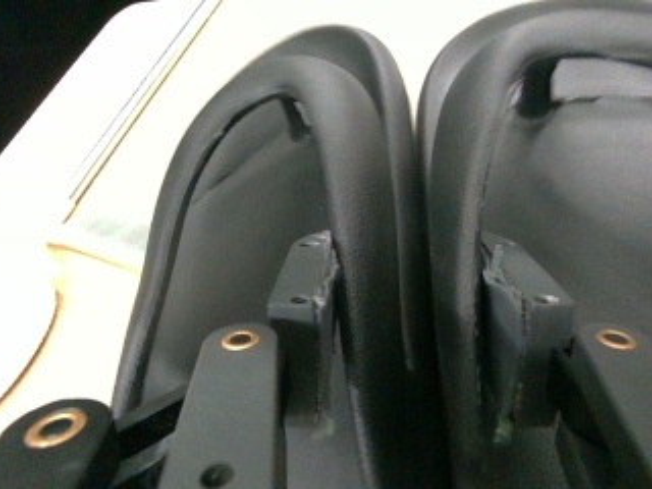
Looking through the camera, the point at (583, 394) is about 61 mm away.
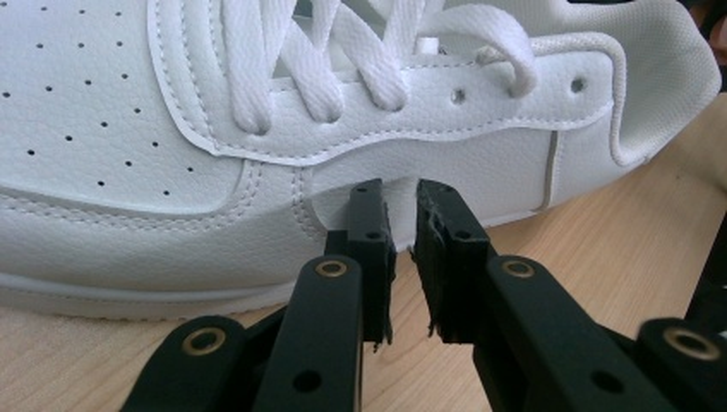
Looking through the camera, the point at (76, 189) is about 93 mm away.
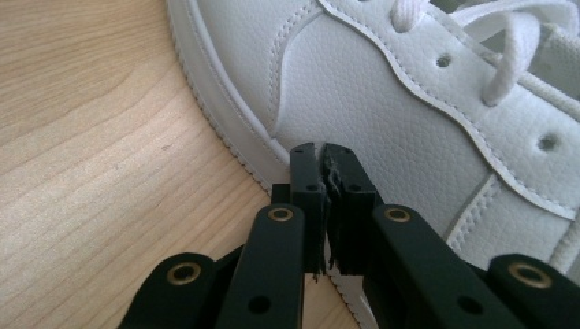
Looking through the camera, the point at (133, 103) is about 124 mm away.
